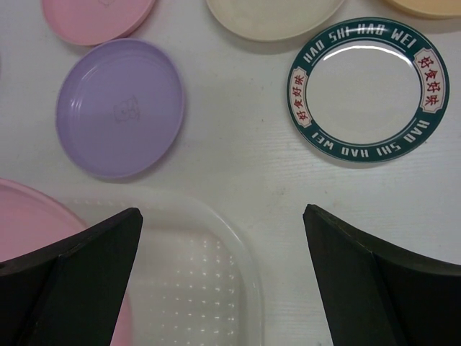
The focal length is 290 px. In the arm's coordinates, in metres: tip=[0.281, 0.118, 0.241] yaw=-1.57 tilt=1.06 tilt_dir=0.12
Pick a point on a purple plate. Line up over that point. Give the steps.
Purple plate: pixel (120, 107)
Where the gripper would land: (264, 218)
Gap right in the picture ≈ -0.205 m
Gap up in the picture ≈ 0.161 m
Picture right, in the arm's axes = (cos(yaw), sin(yaw)) = (cos(-1.57), sin(-1.57)) = (0.001, -1.000)
Picture up, in the arm's axes = (-sin(yaw), cos(yaw)) = (1.000, 0.001)
Move = gap right × picture right + gap up × picture up = -0.205 × (0.001, -1.000) + 0.161 × (1.000, 0.001) = (0.161, 0.205) m
Goal = tip + move = (0.281, 0.118) + (0.161, 0.205) = (0.442, 0.323) m
Length of the move = √(0.161² + 0.205²) = 0.261 m
Lined up before moving (within 0.02 m)? 0.261 ≥ 0.02, so no
